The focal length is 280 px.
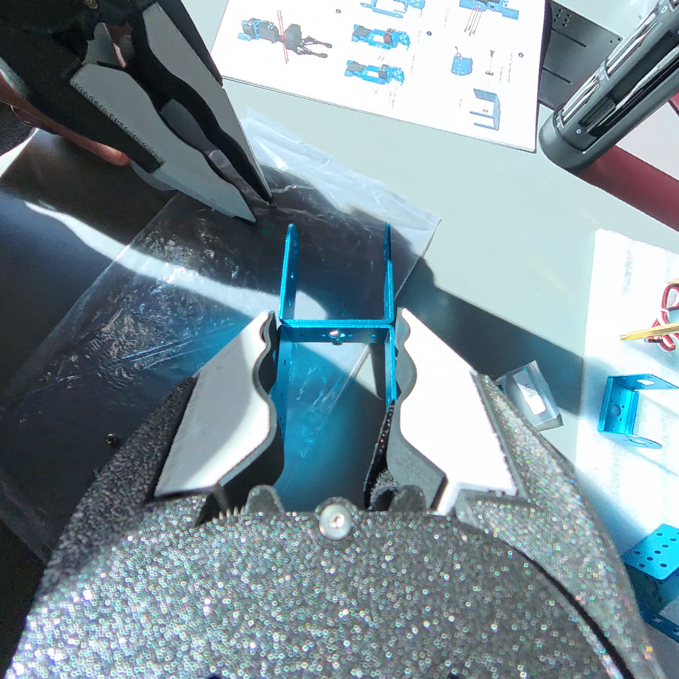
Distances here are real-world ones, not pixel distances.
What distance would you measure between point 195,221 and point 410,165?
6.95 inches

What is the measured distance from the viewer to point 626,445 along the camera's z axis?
0.660ft

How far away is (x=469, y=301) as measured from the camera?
217mm

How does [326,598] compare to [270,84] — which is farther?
[270,84]

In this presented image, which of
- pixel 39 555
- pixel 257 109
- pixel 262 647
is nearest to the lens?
pixel 262 647

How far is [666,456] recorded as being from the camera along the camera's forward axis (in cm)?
20.3

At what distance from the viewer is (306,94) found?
0.239 meters

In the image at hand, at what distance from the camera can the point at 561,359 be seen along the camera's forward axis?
214 millimetres

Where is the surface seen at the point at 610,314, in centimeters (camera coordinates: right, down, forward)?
(21.3, -1.9, 22.4)

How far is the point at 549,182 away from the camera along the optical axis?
248 mm

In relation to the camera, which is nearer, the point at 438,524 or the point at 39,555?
the point at 438,524

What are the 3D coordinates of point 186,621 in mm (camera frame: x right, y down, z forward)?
(-22, 40, 41)

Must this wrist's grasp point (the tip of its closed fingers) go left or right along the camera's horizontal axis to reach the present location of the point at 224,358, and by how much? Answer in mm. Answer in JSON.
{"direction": "left", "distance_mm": 39}

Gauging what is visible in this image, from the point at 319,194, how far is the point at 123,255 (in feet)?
0.477

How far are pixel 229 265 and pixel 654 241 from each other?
1.163 ft

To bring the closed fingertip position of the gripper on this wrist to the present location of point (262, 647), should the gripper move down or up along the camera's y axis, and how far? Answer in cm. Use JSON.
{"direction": "down", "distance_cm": 5.7}

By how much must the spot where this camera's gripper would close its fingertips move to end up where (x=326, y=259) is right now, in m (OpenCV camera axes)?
(-0.008, -0.045, 0.059)

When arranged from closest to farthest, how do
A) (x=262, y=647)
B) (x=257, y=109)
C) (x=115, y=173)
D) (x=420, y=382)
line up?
(x=262, y=647), (x=420, y=382), (x=115, y=173), (x=257, y=109)

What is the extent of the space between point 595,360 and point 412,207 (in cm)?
18.2

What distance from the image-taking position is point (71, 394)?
174 millimetres

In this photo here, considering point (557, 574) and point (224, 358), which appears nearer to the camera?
point (557, 574)

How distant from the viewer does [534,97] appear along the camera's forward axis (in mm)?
263

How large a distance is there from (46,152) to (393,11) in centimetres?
31.6

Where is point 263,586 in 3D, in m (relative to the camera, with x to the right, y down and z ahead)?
(-0.012, 0.038, 0.044)

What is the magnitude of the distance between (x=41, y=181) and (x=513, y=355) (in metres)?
0.360

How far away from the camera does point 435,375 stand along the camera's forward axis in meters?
0.091

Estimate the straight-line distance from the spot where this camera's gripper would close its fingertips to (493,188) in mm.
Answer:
194
